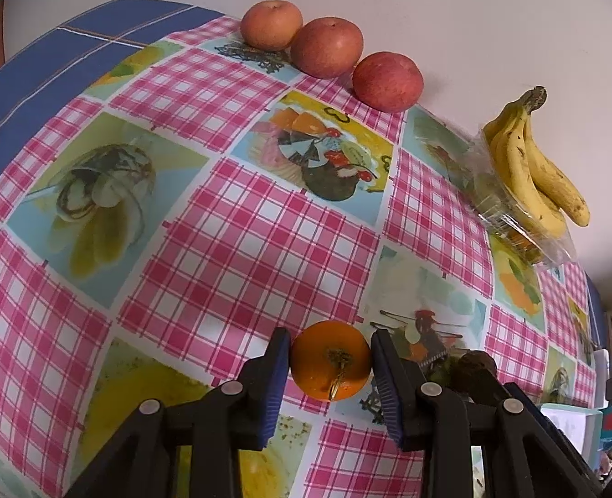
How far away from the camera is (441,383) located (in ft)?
0.520

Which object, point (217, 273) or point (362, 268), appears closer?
point (217, 273)

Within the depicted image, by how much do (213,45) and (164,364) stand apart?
303 mm

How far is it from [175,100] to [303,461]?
25.8cm

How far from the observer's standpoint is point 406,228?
0.199 metres

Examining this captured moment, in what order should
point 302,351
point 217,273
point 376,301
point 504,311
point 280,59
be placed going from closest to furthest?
point 302,351
point 217,273
point 376,301
point 504,311
point 280,59

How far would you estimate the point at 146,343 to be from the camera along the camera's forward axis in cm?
11.6

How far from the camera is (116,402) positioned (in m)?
0.097

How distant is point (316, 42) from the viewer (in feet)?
0.743

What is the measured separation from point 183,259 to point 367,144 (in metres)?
0.179

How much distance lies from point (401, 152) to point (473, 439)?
249 mm

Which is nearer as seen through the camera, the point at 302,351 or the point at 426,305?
the point at 302,351

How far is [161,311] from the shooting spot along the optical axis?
0.126 metres

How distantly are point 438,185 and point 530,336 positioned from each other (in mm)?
183

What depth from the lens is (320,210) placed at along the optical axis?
0.594 feet

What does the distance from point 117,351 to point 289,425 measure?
0.094m

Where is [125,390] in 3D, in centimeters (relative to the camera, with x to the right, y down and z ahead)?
(-8.9, 6.6, 10.2)

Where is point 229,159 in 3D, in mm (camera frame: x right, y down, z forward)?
(-52, -60, 175)

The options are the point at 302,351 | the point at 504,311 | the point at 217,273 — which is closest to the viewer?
the point at 302,351

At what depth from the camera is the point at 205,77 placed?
20.4cm

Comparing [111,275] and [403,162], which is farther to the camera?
[403,162]

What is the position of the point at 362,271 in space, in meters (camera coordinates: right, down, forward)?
(0.036, 0.014, 0.173)

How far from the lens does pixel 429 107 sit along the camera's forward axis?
324 mm
